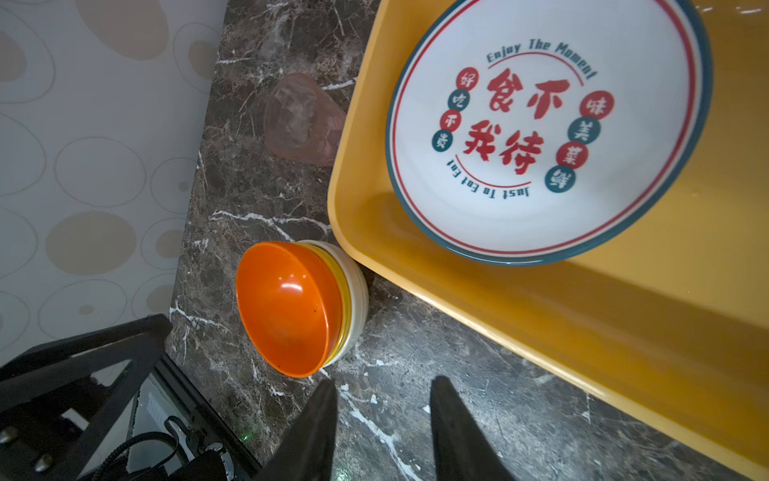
jaw alignment to the top plate at (551, 101) (millimetres; use signs: + is right and down): 123, -83
fingertip plane to the top plate at (551, 101) (millimetres): 153
the orange bowl at (286, 291) offset from gripper (L/R) (millimetres; count right as positive): -98
